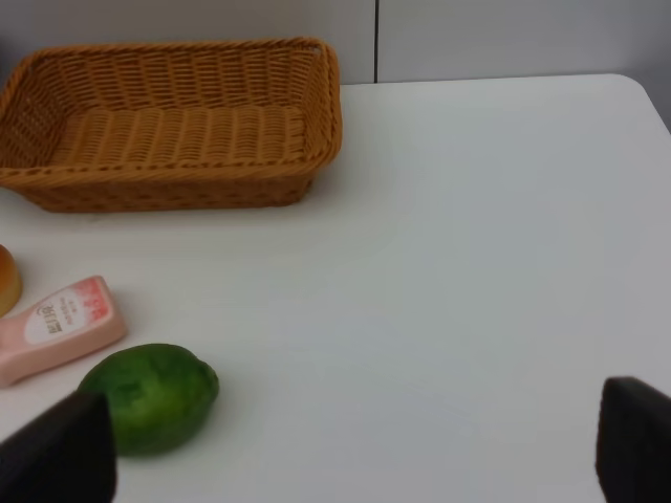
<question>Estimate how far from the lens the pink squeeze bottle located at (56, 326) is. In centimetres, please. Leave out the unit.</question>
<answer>43.6</answer>
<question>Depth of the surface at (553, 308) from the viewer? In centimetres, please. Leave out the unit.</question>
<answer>47.3</answer>
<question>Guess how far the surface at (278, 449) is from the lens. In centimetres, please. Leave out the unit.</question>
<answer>40.2</answer>
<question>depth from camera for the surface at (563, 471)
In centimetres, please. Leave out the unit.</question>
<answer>38.9</answer>
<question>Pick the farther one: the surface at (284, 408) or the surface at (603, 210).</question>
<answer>surface at (603, 210)</answer>
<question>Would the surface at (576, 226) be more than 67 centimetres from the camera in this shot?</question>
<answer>No</answer>
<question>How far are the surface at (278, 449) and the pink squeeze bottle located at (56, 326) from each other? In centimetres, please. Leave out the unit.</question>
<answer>17.3</answer>
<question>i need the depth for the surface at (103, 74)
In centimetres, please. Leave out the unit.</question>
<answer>62.0</answer>
